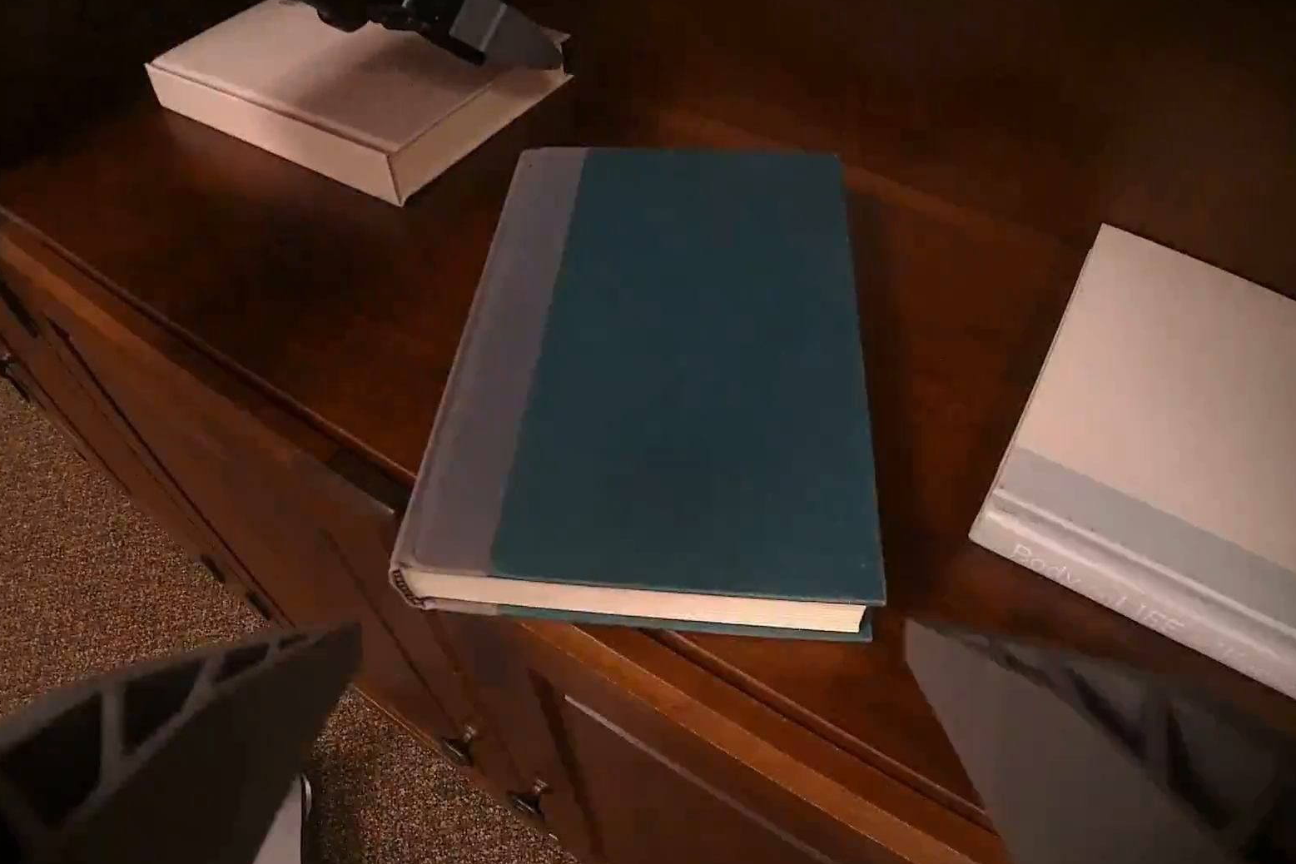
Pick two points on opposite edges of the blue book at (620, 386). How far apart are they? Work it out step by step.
Actual size ≈ 15.9 cm
Opposite edges: (449, 378), (866, 398)
Apparent size = √((866 − 449)² + (398 − 378)²) = 417 px
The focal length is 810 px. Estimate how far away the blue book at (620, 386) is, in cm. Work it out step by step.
Distance = focal length × actual size ÷ apparent size = 810 × 15.9 ÷ 417 = 30.9 cm
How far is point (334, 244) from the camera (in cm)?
41.6
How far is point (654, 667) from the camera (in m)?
0.28
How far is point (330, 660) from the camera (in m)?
0.10
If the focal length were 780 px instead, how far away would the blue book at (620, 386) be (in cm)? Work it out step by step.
Distance = focal length × actual size ÷ apparent size = 780 × 15.9 ÷ 417 = 29.7 cm
